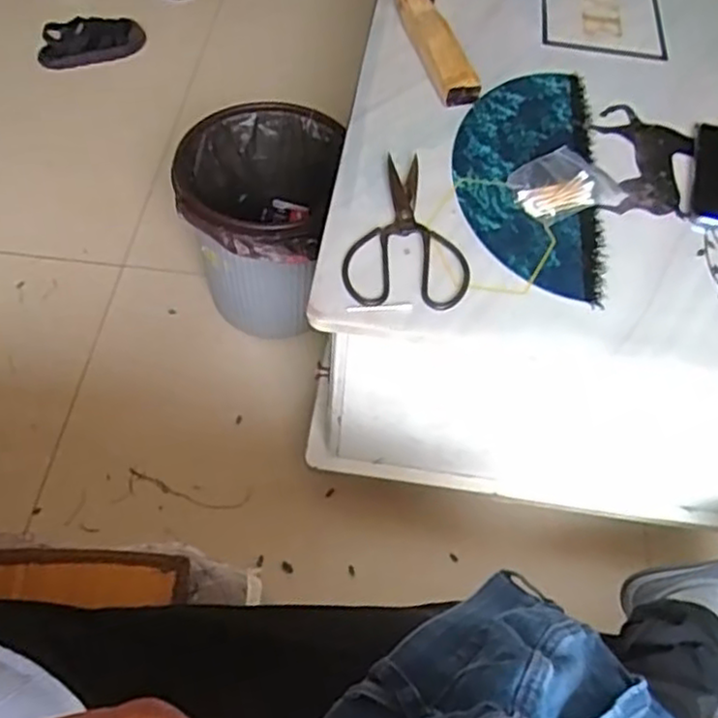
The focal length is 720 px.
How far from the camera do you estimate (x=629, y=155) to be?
0.80 metres

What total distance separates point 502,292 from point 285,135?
0.50 metres

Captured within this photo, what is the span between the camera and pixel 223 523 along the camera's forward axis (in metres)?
0.95

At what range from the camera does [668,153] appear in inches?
31.93

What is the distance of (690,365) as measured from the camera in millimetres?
657

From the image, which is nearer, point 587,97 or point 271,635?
point 271,635

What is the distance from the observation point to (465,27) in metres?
0.93

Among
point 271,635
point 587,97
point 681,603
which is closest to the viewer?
point 271,635

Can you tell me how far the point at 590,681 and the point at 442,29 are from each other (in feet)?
2.37

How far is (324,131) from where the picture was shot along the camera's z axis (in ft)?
3.31

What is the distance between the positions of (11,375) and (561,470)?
767mm

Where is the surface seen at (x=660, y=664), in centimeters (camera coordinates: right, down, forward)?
(27.8, 28.1, 66.3)

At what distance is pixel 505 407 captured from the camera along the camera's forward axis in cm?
75.3

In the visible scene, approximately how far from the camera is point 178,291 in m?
1.14

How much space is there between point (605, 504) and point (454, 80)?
0.54m

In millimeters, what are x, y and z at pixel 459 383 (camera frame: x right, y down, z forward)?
(100, 25, 720)

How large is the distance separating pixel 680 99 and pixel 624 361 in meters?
0.41

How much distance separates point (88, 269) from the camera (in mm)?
1159

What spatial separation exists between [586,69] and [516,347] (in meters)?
0.45

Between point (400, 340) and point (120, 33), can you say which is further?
point (120, 33)

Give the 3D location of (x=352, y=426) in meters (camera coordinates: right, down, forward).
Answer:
(-0.007, 0.078, 0.830)

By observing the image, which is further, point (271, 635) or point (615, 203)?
point (615, 203)

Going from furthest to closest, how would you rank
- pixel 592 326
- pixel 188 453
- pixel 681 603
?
pixel 188 453 > pixel 681 603 > pixel 592 326
